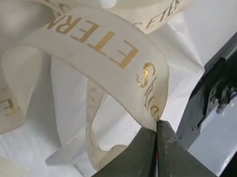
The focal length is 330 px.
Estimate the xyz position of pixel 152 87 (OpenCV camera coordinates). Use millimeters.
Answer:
(13, 0, 136)

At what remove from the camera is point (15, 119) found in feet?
0.63

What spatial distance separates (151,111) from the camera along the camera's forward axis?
135 mm

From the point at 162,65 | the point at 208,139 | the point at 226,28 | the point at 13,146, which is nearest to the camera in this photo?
the point at 162,65

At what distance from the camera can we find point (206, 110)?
0.51m

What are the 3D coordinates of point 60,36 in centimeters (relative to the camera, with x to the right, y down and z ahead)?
(-2.2, -2.0, 13.2)

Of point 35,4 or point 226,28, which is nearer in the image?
point 35,4

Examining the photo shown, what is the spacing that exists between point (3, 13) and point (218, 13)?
29.2cm

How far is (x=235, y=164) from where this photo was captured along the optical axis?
3.12m

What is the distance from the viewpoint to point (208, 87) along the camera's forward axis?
480 mm

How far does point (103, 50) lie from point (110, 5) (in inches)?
1.11

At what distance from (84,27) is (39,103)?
9.4 centimetres

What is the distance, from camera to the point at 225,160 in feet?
3.05

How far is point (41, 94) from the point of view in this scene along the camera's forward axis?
0.687 ft

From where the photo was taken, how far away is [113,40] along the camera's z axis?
12.9cm

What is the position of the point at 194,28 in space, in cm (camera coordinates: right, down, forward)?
(8.3, -6.6, 36.2)

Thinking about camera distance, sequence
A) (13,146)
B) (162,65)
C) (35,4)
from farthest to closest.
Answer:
(13,146), (35,4), (162,65)

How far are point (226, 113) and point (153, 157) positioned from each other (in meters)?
0.60

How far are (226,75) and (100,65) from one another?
426 mm

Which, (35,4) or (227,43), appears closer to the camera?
(35,4)

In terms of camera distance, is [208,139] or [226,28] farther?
[208,139]

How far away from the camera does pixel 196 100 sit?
46.7 centimetres

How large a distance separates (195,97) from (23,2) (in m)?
0.33
